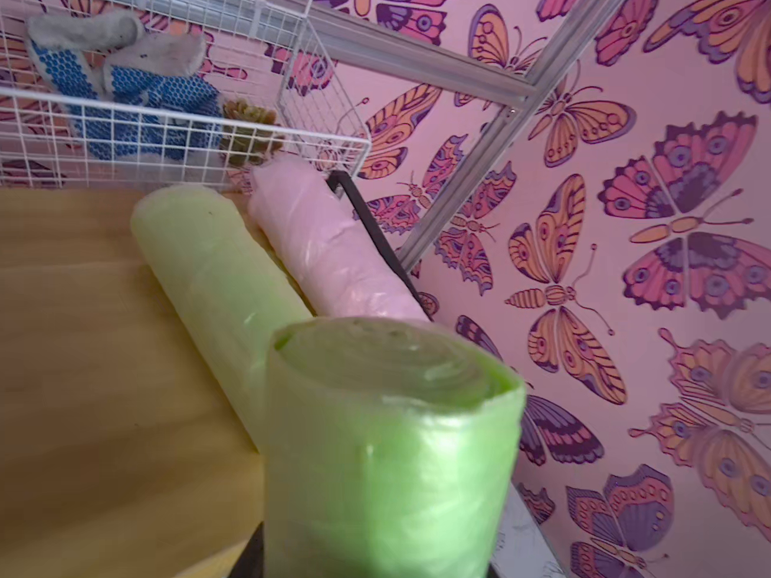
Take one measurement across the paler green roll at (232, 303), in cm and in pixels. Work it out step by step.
True size ≈ 5.2 cm
Endpoints: (187, 331), (284, 272)
Apparent size = √((284 − 187)² + (331 − 272)²) = 114 px
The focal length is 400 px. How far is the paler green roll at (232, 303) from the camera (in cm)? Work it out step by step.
Distance = focal length × true size / apparent size = 400 × 5.2 / 114 = 18.2 cm
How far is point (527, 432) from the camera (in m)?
0.731
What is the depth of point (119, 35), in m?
0.280
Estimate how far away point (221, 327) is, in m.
0.175
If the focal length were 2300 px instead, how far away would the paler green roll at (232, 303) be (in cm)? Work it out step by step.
Distance = focal length × true size / apparent size = 2300 × 5.2 / 114 = 104.9 cm
